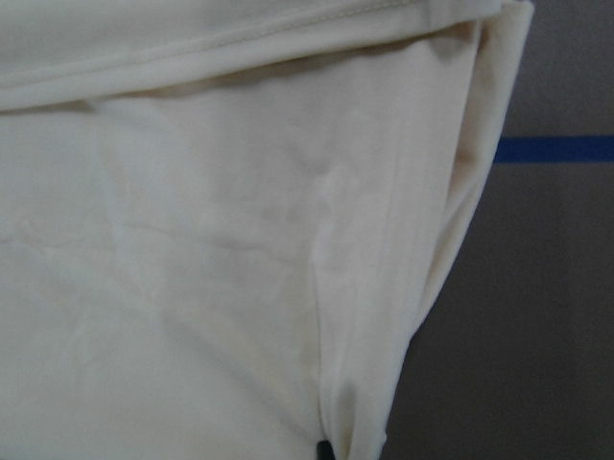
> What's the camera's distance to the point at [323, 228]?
18.7 cm
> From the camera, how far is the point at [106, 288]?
20.6 cm
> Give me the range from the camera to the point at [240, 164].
19.6 cm
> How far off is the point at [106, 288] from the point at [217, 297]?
5.4 cm
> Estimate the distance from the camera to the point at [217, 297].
19.7 cm
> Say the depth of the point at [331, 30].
18.1 cm
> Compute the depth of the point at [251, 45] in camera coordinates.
18.9 cm
